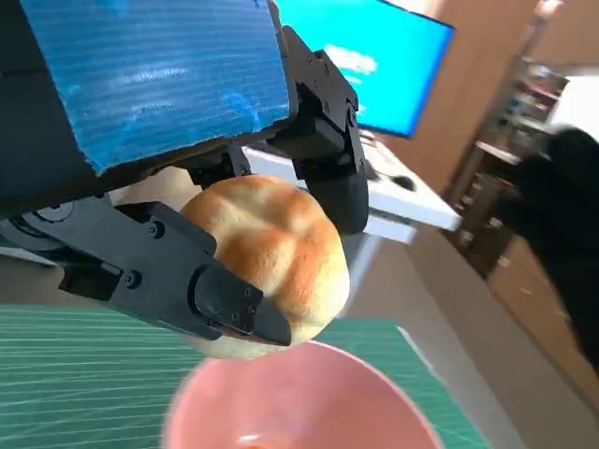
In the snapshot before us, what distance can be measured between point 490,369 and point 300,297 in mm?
2110

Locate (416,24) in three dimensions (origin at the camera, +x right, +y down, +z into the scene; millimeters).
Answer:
(323, -556, 1000)

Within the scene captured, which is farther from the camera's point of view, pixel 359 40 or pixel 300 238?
pixel 359 40

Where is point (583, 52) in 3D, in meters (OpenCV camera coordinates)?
(1.832, -1.120, 2.339)

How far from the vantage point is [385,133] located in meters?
1.173

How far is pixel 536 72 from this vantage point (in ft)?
9.220

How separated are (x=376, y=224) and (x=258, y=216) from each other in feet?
3.370

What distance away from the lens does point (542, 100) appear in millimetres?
2788

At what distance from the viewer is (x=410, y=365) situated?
1.678 ft

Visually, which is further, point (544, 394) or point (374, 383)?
point (544, 394)

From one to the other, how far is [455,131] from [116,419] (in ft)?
10.850

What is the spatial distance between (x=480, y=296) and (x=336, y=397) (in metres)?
2.617

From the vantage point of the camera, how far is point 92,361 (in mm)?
354

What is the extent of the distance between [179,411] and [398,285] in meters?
2.232

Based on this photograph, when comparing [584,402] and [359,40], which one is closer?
[359,40]

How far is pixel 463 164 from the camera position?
3.206 m

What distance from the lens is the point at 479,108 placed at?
3017mm

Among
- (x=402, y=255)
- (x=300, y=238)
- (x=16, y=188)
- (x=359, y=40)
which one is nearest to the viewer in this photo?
(x=16, y=188)

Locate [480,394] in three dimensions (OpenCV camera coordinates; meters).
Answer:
(0.834, 0.767, 1.665)

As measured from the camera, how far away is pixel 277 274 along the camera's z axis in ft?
0.430

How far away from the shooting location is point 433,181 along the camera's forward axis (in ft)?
10.790

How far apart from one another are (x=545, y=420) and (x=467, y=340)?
483 millimetres

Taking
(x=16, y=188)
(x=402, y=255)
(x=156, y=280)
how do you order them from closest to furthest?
1. (x=16, y=188)
2. (x=156, y=280)
3. (x=402, y=255)
